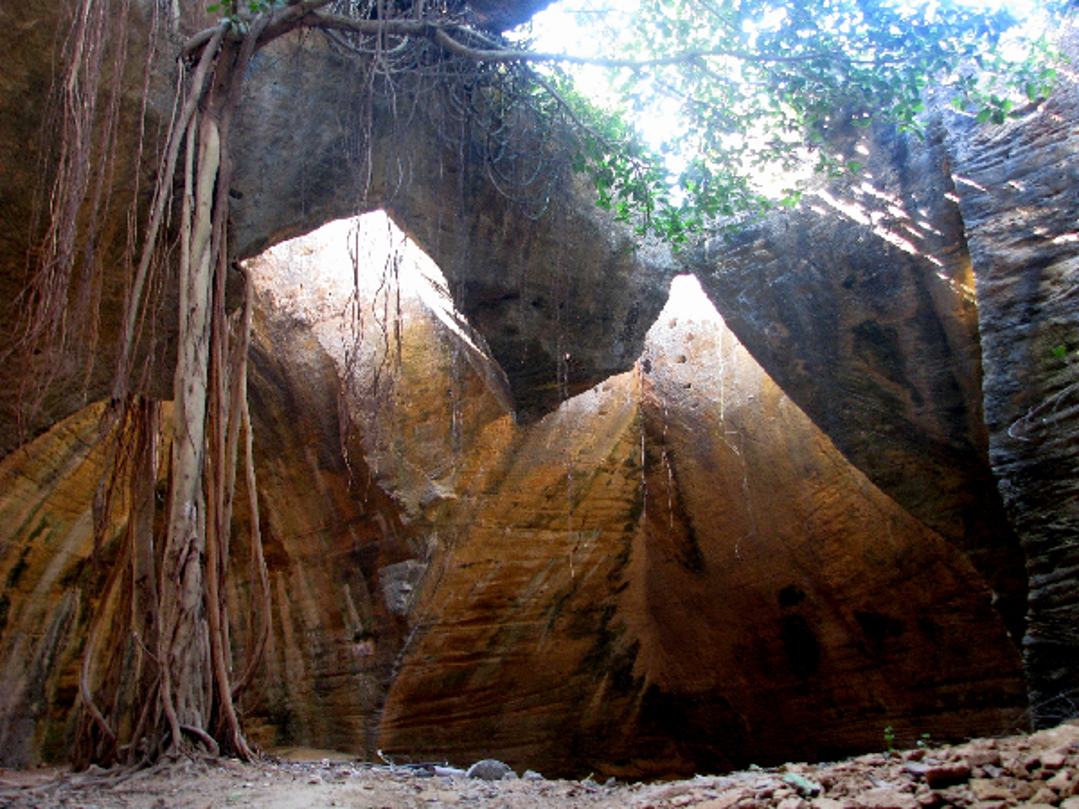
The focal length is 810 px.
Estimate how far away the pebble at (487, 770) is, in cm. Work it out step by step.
Opposite edges: (466, 772), (513, 772)
Physical size ≈ 27.0 cm
Apparent size = 513 − 466 = 47 px
Distance = focal length × physical size / apparent size = 810 × 27.0 / 47 = 465.3 cm
